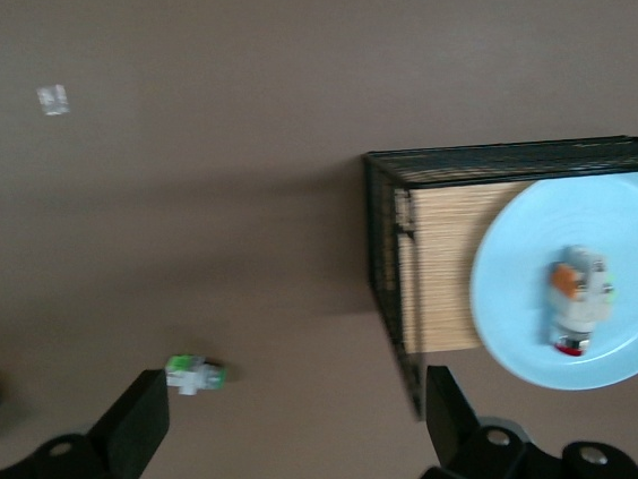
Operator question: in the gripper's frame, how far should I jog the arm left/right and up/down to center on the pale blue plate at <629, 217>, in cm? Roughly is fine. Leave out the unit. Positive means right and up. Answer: 25, 4
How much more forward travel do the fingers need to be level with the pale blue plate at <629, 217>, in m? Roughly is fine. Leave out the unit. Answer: 0.18
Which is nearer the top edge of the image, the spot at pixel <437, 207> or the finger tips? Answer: the spot at pixel <437, 207>
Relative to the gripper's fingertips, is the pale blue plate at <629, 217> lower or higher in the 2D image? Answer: higher
